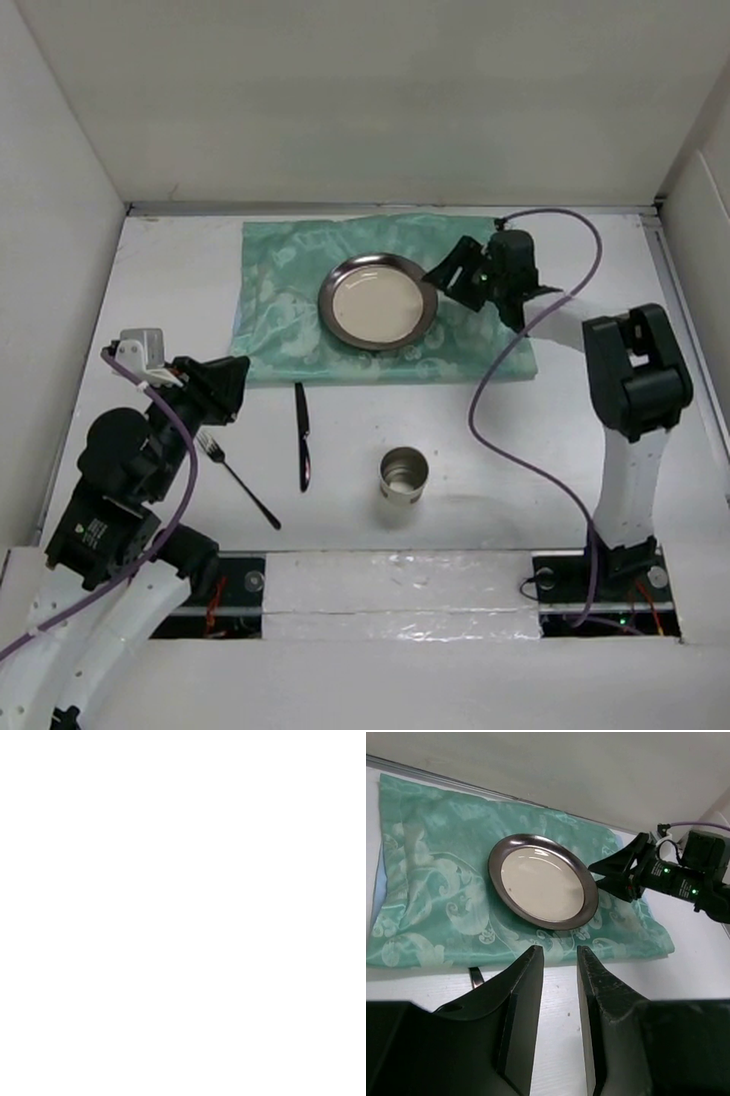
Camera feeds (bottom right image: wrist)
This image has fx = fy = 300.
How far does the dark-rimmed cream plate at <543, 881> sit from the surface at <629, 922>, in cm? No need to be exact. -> 20 centimeters
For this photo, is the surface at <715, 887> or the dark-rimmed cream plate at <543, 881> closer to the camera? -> The surface at <715, 887>
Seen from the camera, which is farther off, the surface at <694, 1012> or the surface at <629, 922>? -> The surface at <629, 922>
